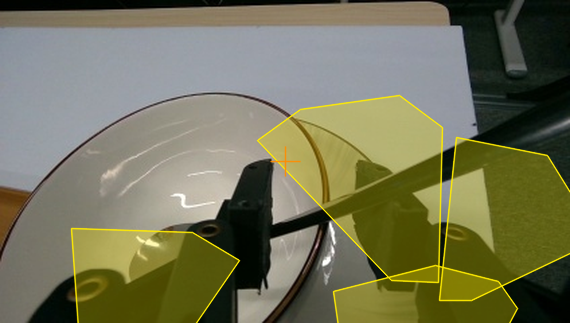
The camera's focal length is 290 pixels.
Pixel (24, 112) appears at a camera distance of 285 mm.
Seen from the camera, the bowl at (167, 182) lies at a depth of 149 mm.
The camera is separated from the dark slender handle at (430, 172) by 53 mm.
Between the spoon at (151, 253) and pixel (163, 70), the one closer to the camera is the spoon at (151, 253).
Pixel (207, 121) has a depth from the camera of 139 mm.
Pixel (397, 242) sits 72 mm from the camera.
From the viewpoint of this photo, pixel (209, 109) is 137 mm away.
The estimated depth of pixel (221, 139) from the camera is 141 mm.
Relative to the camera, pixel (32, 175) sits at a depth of 227 mm.
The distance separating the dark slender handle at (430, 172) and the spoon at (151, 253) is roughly 139 mm.
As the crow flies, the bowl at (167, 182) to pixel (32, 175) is 158 mm.
